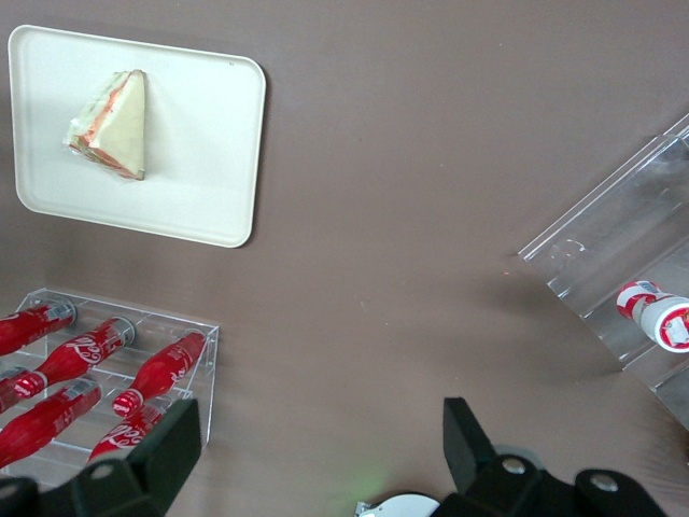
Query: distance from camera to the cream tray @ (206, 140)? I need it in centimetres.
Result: 59.2 centimeters.
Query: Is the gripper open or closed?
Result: It is open.
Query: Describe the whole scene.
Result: A wrapped triangular sandwich sits on a white tray at the upper left of a grey-brown surface. Below it, a clear container holds several red bottles, and a clear container on the right holds a white and red bottle. Two black gripper fingers reach in from the bottom edge.
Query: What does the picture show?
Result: A robot gripper over a grey-brown table with a wrapped sandwich on a white tray, red bottles in a clear container, and a red and white bottle in another clear container.
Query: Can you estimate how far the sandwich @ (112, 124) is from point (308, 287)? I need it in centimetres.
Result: 32.6 centimeters.
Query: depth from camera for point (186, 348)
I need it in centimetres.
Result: 59.7 centimeters.
